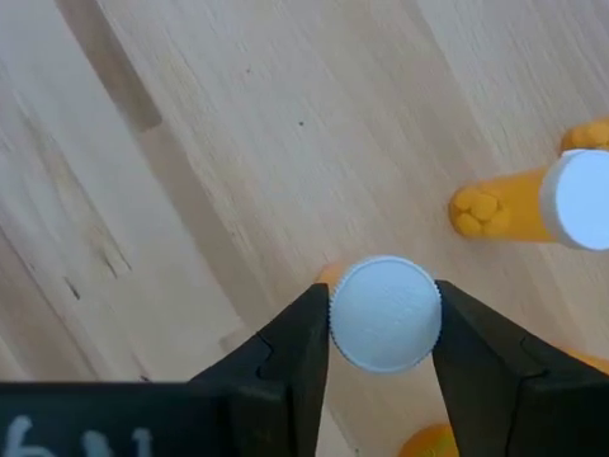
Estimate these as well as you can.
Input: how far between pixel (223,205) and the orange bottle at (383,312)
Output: Around 77 mm.
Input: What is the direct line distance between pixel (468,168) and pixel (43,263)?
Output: Around 266 mm.
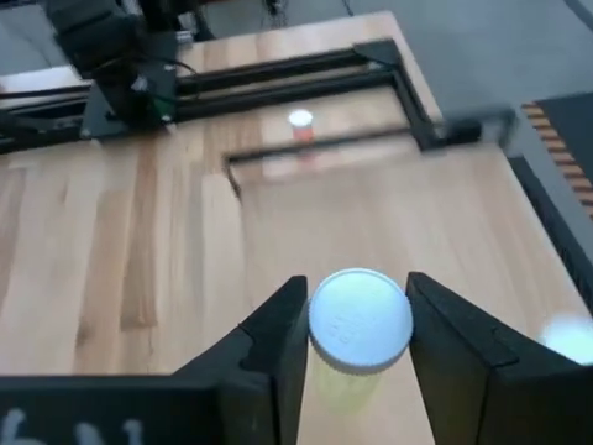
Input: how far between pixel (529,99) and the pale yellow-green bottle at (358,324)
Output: Around 2008 mm.
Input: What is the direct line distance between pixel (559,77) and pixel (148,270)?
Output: Around 2055 mm.
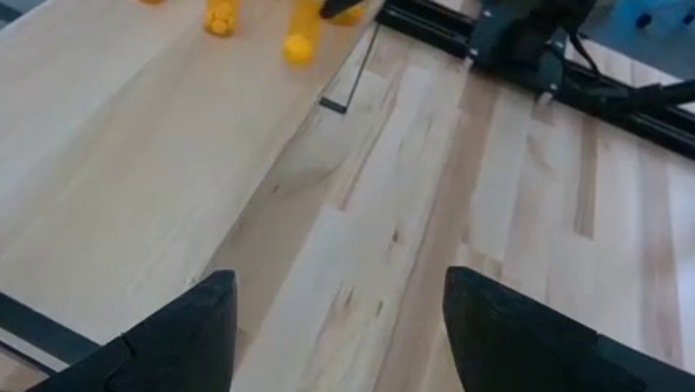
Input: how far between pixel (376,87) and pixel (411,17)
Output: Around 155 mm.
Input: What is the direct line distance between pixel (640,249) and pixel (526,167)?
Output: Around 141 mm.
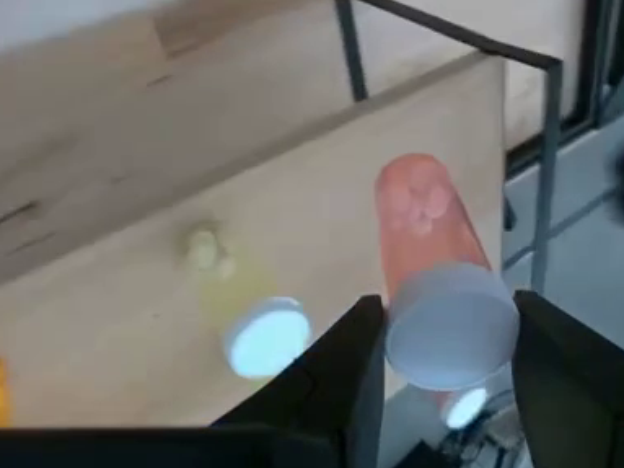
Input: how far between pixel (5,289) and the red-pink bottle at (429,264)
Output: Around 143 mm.
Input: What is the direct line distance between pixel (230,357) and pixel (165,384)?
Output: Around 88 mm.
